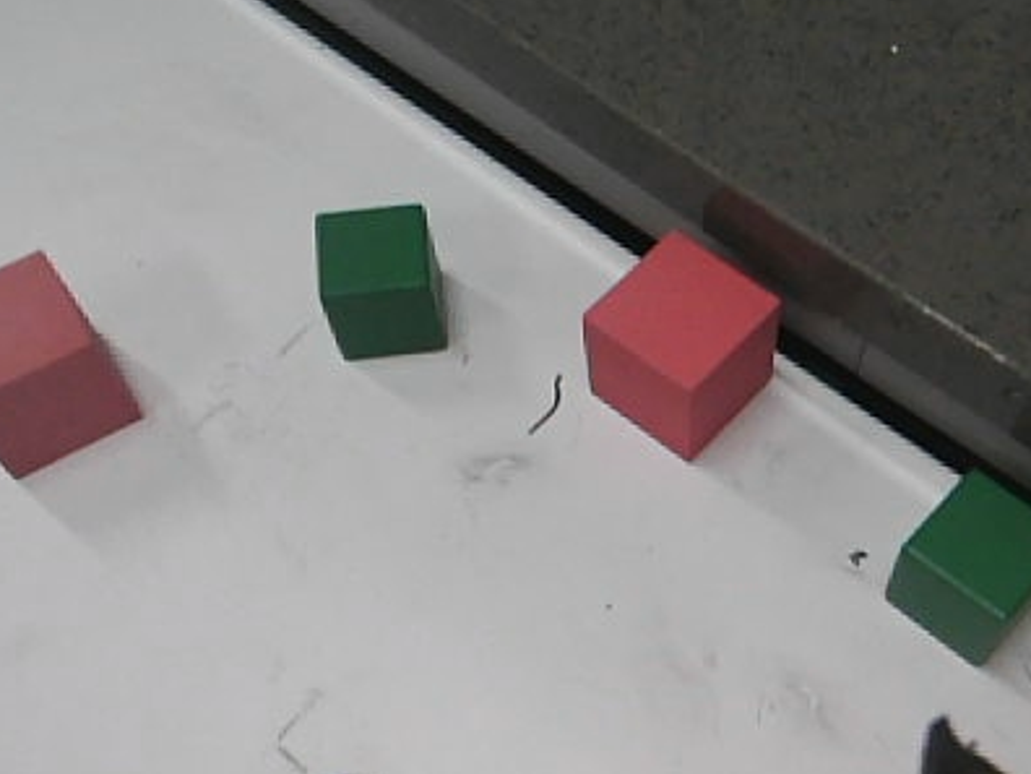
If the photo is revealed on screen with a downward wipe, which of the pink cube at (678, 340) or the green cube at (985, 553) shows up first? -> the pink cube
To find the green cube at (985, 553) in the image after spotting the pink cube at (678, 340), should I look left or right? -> right
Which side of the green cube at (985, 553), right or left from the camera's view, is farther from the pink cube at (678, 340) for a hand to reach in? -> right
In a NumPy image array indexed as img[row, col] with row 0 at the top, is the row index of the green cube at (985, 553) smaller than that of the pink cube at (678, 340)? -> no
